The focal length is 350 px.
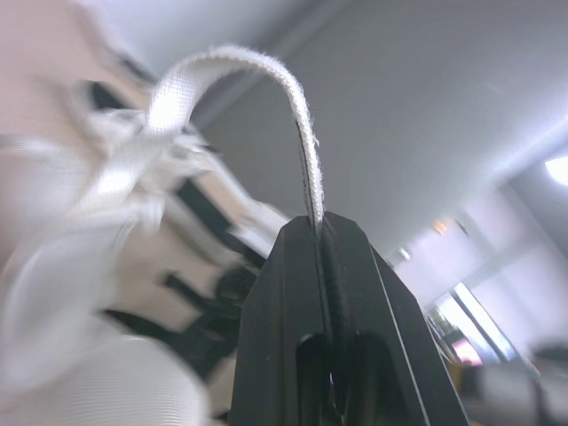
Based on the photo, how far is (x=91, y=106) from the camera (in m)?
0.369

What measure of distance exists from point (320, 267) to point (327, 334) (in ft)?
0.048

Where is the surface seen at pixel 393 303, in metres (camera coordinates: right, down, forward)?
(0.020, 0.017, 0.063)

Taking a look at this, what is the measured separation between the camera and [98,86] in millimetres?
406

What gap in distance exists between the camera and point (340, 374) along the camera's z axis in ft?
0.200

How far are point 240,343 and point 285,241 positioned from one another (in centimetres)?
2.4

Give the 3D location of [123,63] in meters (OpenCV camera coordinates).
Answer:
(-0.272, -0.248, 0.593)

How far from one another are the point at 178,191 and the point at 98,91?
14.5 cm

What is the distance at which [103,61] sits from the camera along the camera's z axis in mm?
558

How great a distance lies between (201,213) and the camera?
0.414m

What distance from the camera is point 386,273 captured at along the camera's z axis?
6.9cm

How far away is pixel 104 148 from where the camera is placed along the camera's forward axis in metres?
0.362

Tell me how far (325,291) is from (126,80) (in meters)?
0.634

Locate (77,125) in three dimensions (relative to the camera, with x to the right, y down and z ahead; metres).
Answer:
(-0.213, -0.087, 0.361)

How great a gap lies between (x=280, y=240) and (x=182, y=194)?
1.149 ft

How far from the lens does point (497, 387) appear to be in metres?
0.323

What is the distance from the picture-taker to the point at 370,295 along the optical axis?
61 millimetres
